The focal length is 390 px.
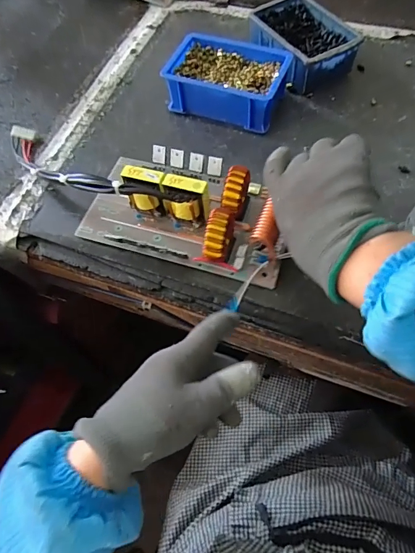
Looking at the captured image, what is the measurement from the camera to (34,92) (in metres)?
0.581

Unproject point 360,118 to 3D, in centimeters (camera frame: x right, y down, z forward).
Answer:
(20.3, -21.0, 51.9)

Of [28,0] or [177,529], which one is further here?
[28,0]

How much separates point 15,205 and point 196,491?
15.61 inches

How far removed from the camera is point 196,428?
0.274 metres

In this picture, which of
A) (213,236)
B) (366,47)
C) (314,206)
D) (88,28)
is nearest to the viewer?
(314,206)

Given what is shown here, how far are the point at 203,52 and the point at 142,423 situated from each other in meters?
0.491

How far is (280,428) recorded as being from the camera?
0.467m

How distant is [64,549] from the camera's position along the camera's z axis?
227 mm

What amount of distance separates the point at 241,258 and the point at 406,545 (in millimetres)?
290

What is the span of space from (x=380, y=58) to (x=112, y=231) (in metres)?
0.475

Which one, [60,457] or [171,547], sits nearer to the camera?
[60,457]

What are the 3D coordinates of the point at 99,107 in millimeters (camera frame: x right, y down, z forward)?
(-154, -242, 556)

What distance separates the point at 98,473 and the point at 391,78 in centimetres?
61.0

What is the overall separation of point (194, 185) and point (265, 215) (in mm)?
78

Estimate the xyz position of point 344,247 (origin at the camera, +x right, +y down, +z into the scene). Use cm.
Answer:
(9.6, -2.1, 27.5)

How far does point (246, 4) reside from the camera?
26.61 inches

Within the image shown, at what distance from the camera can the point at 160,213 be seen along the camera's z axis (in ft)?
1.420

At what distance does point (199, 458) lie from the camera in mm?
472

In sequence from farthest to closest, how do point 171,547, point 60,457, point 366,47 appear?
point 366,47, point 171,547, point 60,457

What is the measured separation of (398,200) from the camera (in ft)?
1.473

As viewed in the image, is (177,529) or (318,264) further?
(177,529)

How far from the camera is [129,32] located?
26.06 inches
